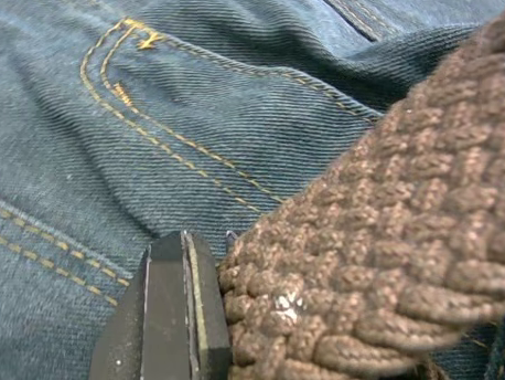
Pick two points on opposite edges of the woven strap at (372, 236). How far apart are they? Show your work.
Real span ≈ 2.7 cm
Edge pixels: (322, 177), (459, 339)
Apparent span = √((459 − 322)² + (339 − 177)²) = 212 px
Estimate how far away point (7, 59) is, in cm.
13.9
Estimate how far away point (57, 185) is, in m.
0.12
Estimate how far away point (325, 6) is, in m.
0.16
